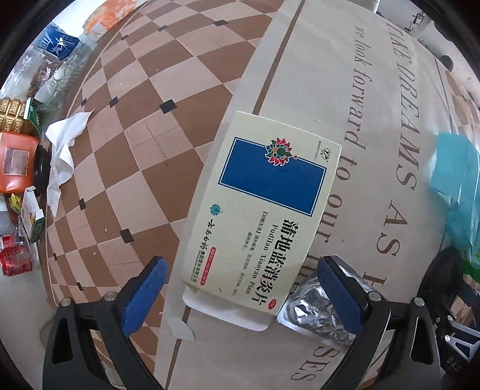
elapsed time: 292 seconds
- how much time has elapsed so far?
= 292 seconds have elapsed.
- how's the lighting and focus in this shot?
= well lit and mostly sharp
- Determine whether the cream medicine box at 264,207 is narrower than 3 cm.
= No.
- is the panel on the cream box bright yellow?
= no, the panel on the box is dark blue.
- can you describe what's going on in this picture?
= a cream box with a dark blue panel and a red flower-like emblem lies on a cloth printed with brown checks and lettering, next to some crumpled silvery packaging. black gripper fingers reach in from the bottom, and assorted packages and plastic items are crowded along the left edge.
